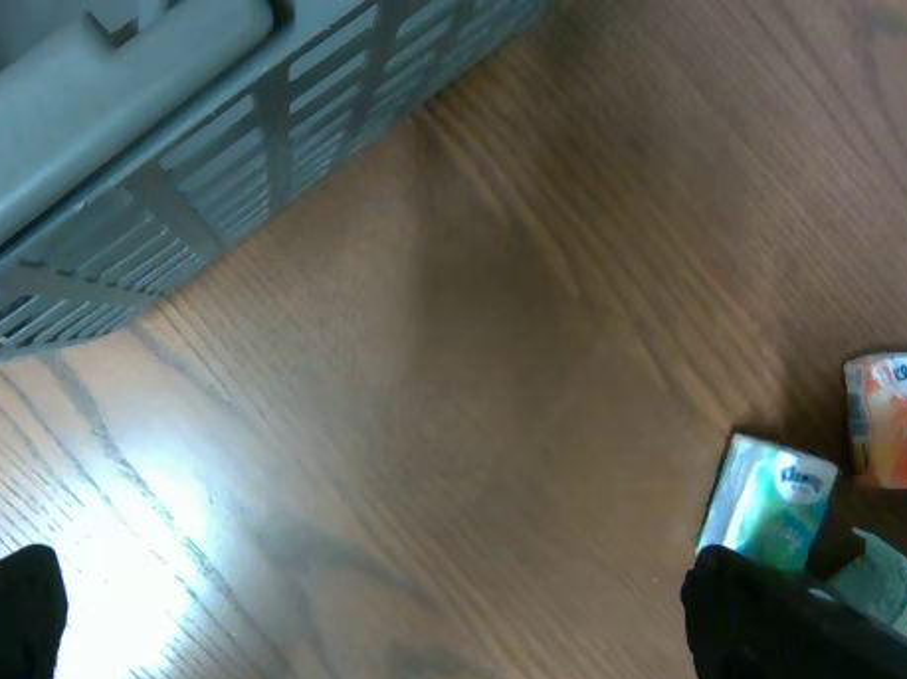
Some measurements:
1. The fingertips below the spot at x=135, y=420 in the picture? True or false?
True.
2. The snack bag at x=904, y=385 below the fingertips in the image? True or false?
False.
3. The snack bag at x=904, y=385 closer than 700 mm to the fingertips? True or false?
True.
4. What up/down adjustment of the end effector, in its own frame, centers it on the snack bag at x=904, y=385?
Down: 97 mm.
